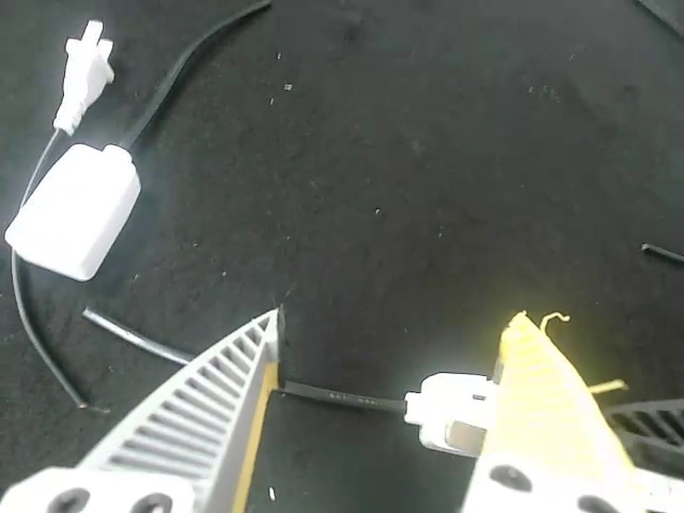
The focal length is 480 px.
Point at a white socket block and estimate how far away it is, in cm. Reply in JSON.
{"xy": [65, 230], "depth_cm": 17.9}
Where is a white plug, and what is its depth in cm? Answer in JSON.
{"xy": [89, 72], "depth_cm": 21.1}
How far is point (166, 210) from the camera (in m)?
0.210
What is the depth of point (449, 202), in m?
0.236
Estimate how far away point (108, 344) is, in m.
0.185
